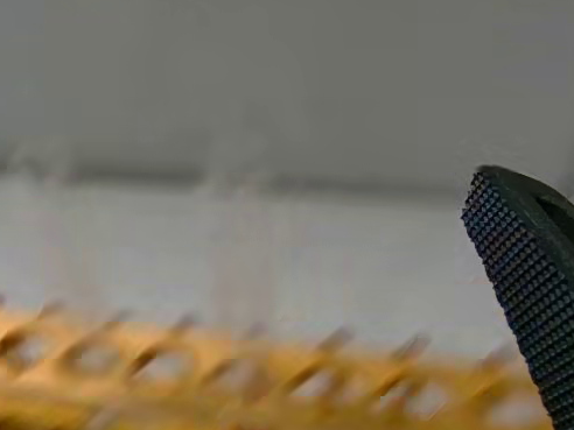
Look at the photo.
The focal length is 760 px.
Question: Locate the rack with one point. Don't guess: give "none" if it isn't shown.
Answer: (188, 381)

